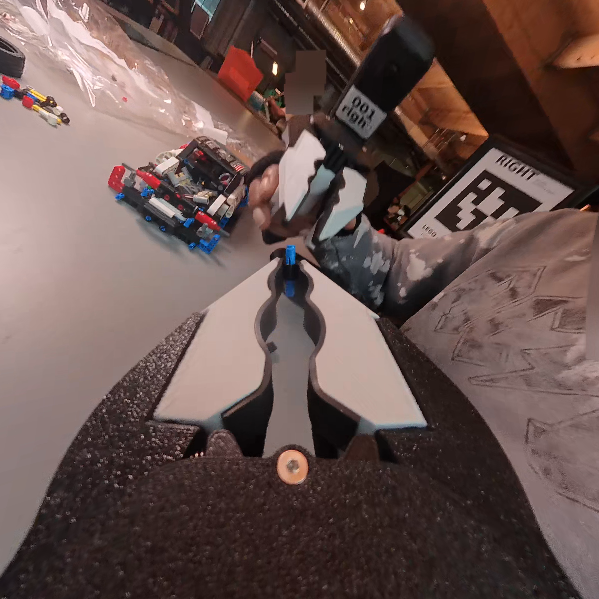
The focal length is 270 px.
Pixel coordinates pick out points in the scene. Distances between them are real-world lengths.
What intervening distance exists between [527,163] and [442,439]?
2.629 feet

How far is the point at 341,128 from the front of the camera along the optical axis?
253mm

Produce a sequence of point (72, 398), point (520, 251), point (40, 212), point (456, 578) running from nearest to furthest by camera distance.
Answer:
1. point (456, 578)
2. point (72, 398)
3. point (40, 212)
4. point (520, 251)

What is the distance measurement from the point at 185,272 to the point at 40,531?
9.22 inches

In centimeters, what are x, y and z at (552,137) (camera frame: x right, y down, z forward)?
(335.1, -215.7, 367.1)

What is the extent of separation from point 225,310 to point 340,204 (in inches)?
5.03

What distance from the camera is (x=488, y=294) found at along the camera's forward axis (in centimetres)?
30.6

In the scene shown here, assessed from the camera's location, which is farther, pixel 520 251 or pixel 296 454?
pixel 520 251

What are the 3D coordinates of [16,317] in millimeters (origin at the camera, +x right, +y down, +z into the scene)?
(-151, 9, 141)

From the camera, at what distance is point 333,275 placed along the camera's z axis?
0.432m

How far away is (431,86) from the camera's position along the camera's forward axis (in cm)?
478.9

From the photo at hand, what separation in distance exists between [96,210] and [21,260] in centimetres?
9.0

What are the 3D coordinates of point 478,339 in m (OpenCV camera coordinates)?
(0.175, 0.039, 0.276)

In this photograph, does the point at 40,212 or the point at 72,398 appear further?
the point at 40,212

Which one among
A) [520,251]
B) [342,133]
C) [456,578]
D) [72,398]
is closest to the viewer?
[456,578]

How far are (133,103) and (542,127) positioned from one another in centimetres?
513.0

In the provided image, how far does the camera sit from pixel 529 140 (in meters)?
3.898

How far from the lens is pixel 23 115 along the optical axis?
25.2cm

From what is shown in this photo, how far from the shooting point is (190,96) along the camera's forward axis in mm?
728

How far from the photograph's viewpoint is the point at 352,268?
42.5 cm

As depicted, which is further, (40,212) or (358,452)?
(40,212)

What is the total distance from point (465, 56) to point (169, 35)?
378.4cm

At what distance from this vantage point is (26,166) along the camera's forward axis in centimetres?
21.3
